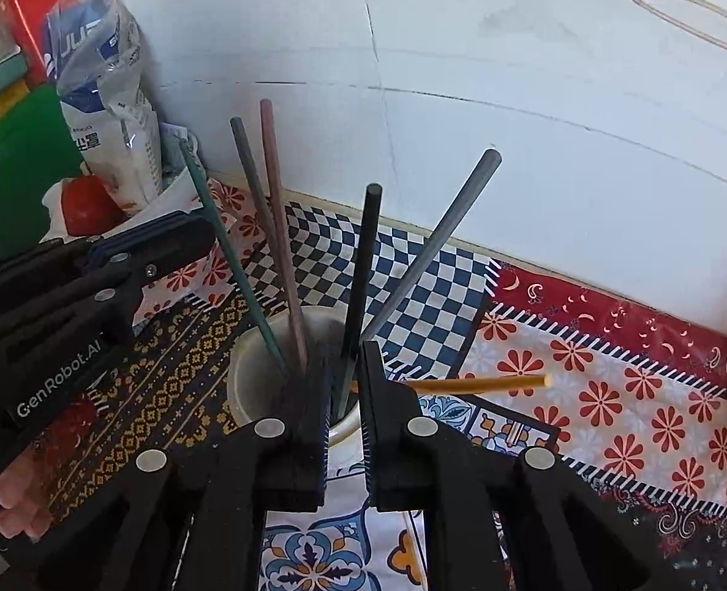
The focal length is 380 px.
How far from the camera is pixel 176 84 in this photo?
1.095 ft

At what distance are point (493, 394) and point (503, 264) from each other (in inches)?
4.01

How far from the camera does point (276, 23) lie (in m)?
0.221

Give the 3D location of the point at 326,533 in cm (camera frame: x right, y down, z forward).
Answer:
(-2.3, 17.0, 23.1)

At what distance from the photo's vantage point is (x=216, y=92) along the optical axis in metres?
0.317

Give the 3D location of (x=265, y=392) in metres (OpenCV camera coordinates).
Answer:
(-0.061, 0.062, 0.229)

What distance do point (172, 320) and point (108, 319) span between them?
0.304 meters

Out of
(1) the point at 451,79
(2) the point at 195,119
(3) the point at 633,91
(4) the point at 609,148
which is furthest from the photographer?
(2) the point at 195,119

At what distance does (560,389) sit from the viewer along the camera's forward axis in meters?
0.263

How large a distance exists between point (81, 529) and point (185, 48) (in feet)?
1.274

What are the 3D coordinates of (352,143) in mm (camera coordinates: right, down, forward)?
(-8, -122, 289)

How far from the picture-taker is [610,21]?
0.120m

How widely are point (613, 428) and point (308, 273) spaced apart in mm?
312

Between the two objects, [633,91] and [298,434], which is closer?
[298,434]

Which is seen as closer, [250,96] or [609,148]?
[609,148]

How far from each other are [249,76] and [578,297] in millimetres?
331

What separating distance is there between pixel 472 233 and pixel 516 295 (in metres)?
0.064

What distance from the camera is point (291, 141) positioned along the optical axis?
0.322 m

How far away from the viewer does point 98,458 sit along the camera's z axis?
0.275 metres

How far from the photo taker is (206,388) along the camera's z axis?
0.311m

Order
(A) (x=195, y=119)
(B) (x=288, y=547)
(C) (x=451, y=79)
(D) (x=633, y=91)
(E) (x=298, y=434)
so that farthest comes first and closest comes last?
1. (A) (x=195, y=119)
2. (B) (x=288, y=547)
3. (C) (x=451, y=79)
4. (D) (x=633, y=91)
5. (E) (x=298, y=434)

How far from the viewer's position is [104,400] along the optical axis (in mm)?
313

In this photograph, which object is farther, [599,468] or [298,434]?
[599,468]
